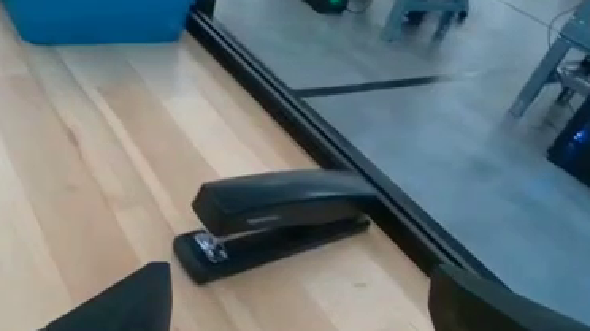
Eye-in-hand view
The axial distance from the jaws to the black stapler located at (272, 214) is 206 mm.
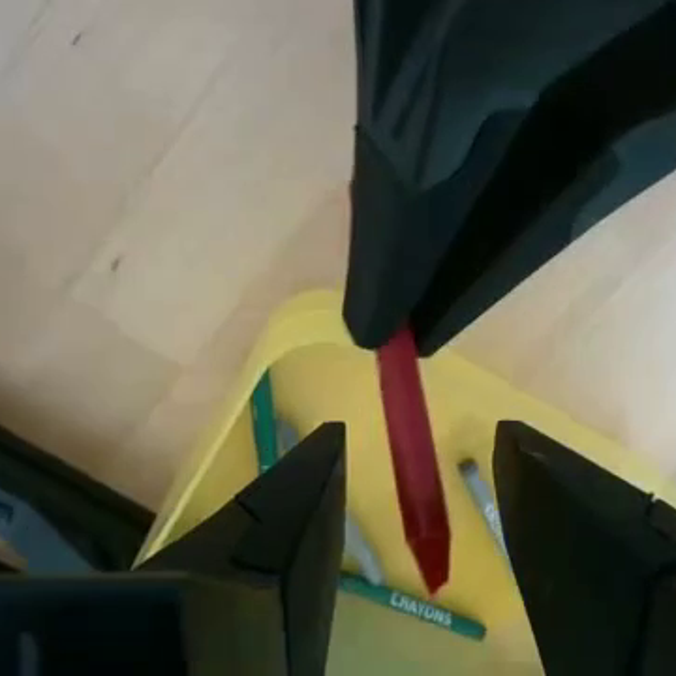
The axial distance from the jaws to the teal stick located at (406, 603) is 114 mm.
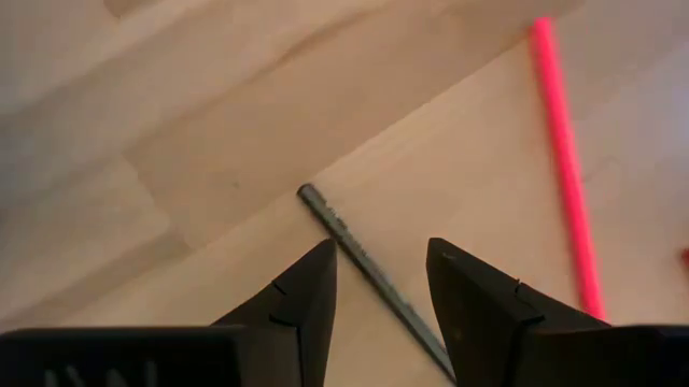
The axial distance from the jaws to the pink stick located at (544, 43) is 88 mm.
